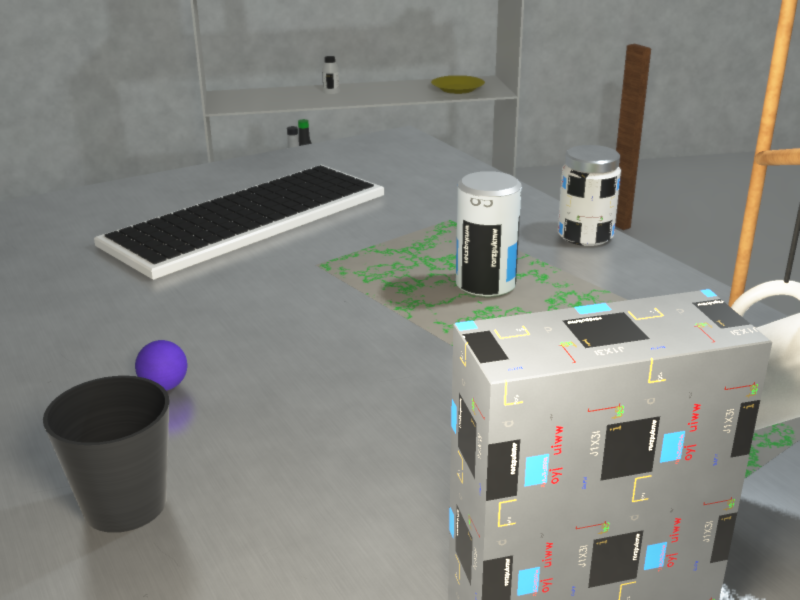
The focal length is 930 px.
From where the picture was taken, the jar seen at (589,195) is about 108 cm away.
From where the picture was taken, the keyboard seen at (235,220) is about 115 cm away.
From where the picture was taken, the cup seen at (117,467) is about 64 cm away.
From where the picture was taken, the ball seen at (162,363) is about 82 cm away.
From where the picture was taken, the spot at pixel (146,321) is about 96 cm away.
